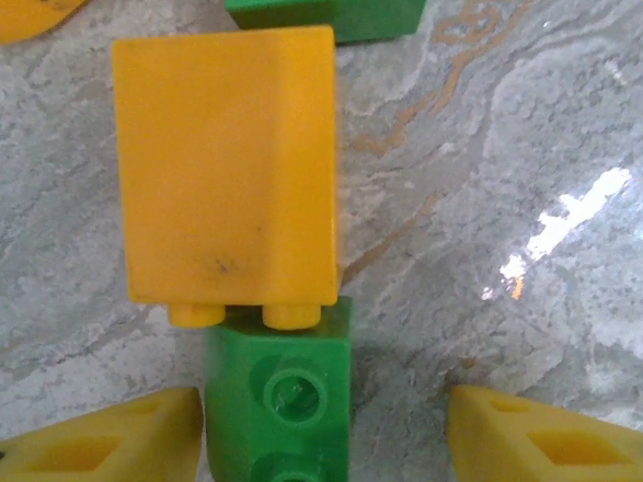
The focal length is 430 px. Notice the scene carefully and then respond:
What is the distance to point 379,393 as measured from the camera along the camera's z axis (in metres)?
0.094

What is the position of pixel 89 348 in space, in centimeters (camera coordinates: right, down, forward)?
(-5.5, 2.5, 10.0)

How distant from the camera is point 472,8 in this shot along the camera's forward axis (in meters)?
0.085

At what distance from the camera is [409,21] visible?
77 millimetres

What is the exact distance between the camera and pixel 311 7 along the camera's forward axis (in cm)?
6.8

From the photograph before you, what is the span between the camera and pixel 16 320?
10.1cm

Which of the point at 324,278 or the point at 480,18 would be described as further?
the point at 480,18

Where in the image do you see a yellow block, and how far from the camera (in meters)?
(229,171), 0.060 meters

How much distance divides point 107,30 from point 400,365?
9.6 centimetres

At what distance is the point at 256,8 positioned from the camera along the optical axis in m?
0.067

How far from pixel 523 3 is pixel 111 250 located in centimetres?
10.0

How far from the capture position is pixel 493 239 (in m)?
0.089

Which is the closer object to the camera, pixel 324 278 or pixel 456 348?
pixel 324 278

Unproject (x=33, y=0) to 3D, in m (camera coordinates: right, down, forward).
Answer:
(-0.055, -0.045, 0.081)

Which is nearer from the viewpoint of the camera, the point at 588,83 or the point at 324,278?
the point at 324,278

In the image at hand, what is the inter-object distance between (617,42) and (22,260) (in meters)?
0.135

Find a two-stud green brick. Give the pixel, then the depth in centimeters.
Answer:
[284,422], 6.2 centimeters

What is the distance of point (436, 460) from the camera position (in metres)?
0.095

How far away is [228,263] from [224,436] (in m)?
0.033
